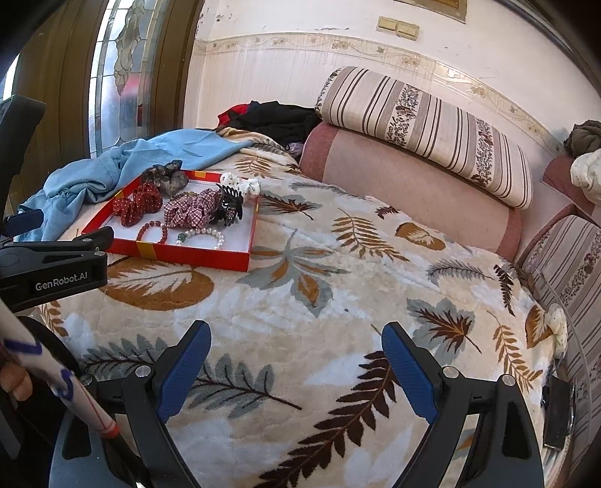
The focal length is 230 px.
Operator: What's the camera depth reading for the point at column 430, row 318?
(a) 7.2 in
(b) 11.5 in
Robot: b
Operator: What's the camera depth reading for the point at column 132, row 306?
(a) 13.9 in
(b) 8.0 in
Robot: b
Operator: What's the camera depth reading for the point at column 373, row 254?
(a) 15.0 in
(b) 27.9 in
(c) 8.1 in
Robot: a
Operator: What's the camera depth reading for the point at column 335, row 186?
(a) 46.6 in
(b) 26.8 in
Robot: b
Operator: What's the camera depth reading for the point at column 141, row 104?
(a) 21.3 in
(b) 29.9 in
Robot: b
